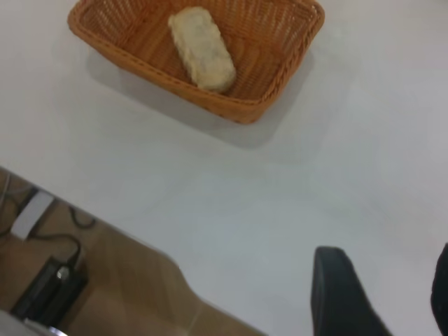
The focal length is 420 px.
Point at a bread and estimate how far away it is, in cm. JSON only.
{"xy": [201, 47], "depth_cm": 57.0}
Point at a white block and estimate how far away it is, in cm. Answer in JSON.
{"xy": [32, 213], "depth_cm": 145.3}
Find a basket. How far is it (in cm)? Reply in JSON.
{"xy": [241, 112], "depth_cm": 50.2}
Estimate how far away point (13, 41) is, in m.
0.641
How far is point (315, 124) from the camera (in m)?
0.588
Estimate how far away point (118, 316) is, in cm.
134.1
